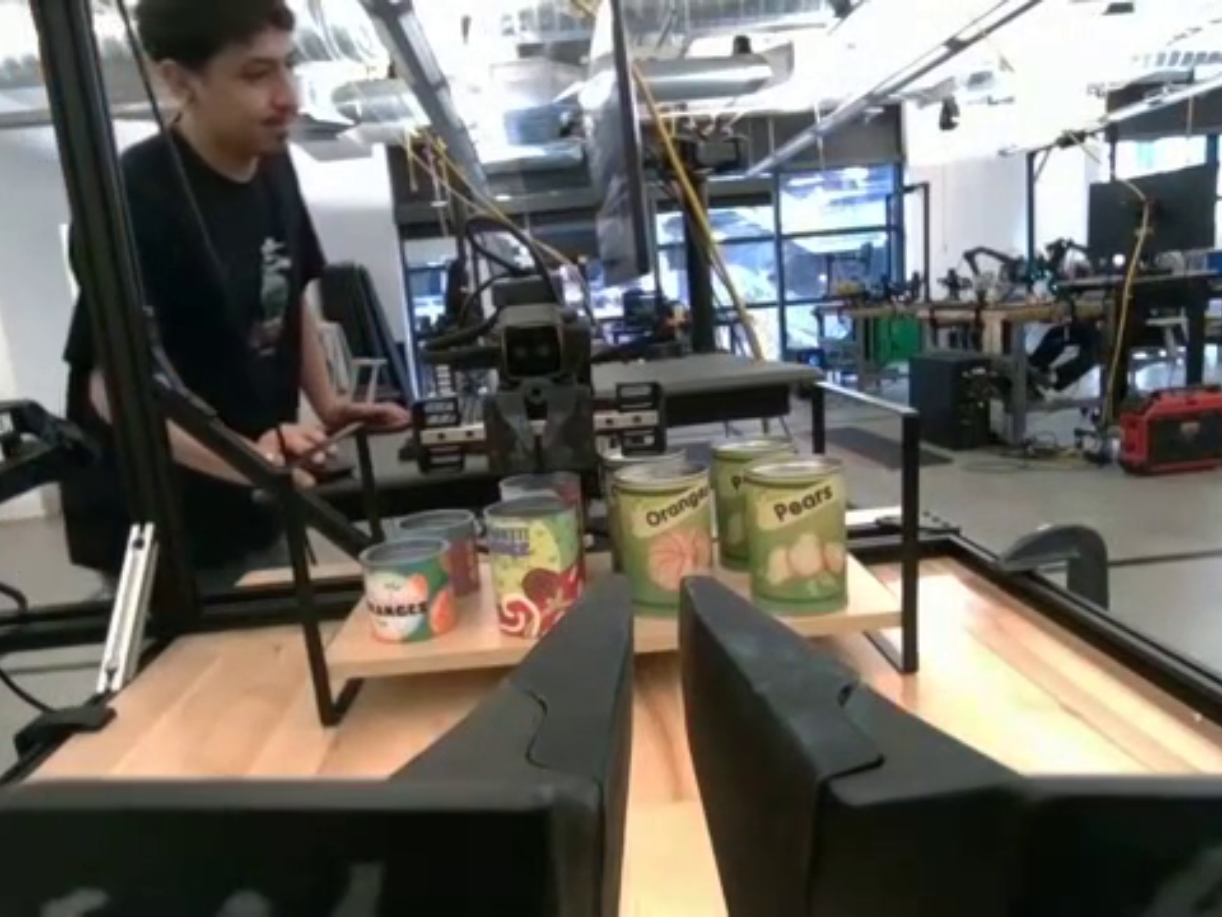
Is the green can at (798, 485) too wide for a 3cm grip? Yes.
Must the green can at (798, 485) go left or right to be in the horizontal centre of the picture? Left.
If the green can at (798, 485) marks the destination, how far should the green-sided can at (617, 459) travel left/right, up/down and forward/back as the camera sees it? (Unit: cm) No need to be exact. Right by 12cm, then down by 2cm, then back by 6cm.
